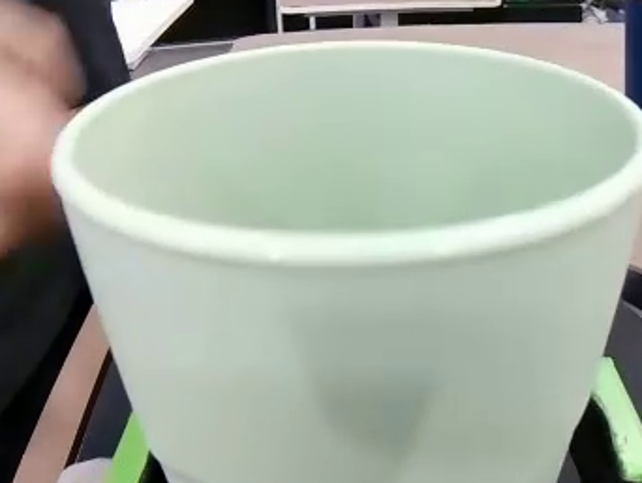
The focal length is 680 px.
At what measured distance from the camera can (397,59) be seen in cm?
12.7

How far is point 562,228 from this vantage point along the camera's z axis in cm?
6.5

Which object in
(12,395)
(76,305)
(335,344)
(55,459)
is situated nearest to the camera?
(335,344)

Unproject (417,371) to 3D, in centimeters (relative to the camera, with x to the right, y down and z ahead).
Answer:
(1.0, 1.3, 6.9)

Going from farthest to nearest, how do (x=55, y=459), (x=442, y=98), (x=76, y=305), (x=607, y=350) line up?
(x=76, y=305) → (x=607, y=350) → (x=55, y=459) → (x=442, y=98)

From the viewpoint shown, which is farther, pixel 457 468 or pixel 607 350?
pixel 607 350

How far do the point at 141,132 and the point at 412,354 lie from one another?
63 mm

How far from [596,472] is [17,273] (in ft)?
1.05

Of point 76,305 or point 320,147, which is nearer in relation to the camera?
point 320,147

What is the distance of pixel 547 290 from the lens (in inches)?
2.68

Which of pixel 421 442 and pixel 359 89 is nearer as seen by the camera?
pixel 421 442

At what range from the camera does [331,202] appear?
5.50 inches

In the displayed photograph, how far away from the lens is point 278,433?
0.246 ft

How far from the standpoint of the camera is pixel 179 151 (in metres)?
0.12

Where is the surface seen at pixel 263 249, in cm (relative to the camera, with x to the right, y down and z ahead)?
(-0.5, 0.1, 6.2)

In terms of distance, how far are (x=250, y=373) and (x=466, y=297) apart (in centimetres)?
2.4

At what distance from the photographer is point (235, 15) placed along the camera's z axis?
4.30 meters

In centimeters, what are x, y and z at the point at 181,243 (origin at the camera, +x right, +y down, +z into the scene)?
(-1.3, 0.0, 6.4)

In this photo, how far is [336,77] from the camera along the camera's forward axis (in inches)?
5.08

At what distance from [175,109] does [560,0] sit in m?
1.83

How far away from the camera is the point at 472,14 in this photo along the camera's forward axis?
5.595 feet

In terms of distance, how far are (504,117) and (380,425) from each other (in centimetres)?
7.1
